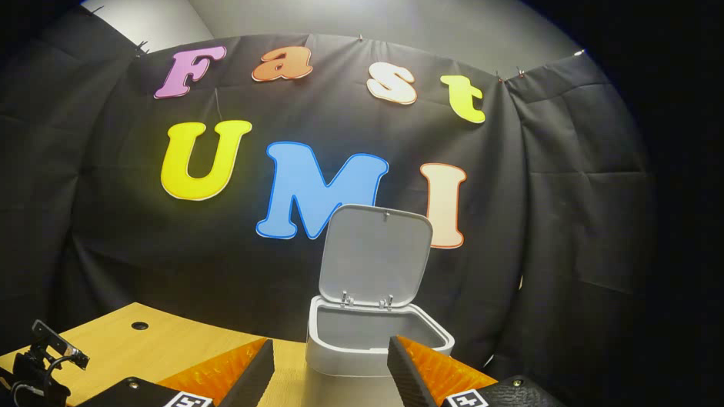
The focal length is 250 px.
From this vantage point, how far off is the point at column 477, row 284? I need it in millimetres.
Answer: ~745 mm
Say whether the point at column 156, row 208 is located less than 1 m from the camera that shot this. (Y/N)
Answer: Y
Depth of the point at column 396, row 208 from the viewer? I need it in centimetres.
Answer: ~72.9 cm
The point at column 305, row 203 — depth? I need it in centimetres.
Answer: ~65.9 cm
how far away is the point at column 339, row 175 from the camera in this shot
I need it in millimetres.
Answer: ~691 mm
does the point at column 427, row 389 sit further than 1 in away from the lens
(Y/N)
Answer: Y
